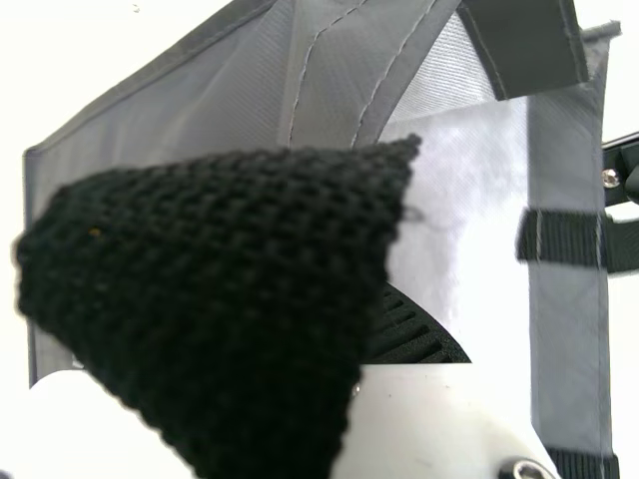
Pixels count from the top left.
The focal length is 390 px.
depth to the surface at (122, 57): 51.3 centimetres
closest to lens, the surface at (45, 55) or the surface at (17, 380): the surface at (17, 380)
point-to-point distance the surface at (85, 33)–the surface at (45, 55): 6.1 centimetres
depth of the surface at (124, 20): 52.5 centimetres
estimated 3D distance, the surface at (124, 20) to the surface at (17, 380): 45.9 centimetres
